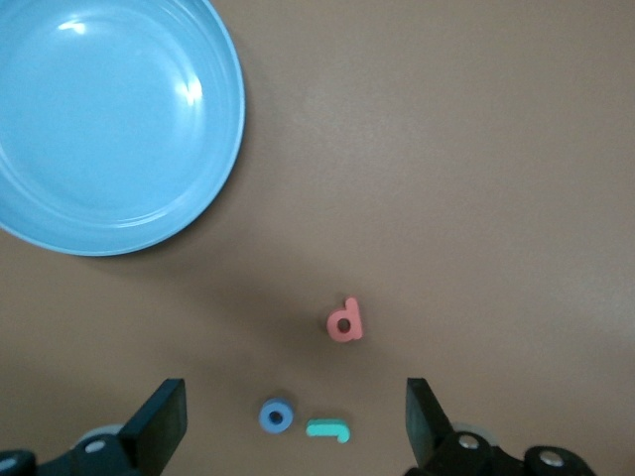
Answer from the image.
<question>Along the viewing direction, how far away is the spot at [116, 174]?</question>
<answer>0.265 m.</answer>
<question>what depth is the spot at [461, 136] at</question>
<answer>0.280 m.</answer>
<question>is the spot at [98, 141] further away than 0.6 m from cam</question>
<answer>Nope.</answer>
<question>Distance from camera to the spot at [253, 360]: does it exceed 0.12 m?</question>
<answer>Yep.</answer>
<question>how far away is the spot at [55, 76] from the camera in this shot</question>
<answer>0.257 m.</answer>
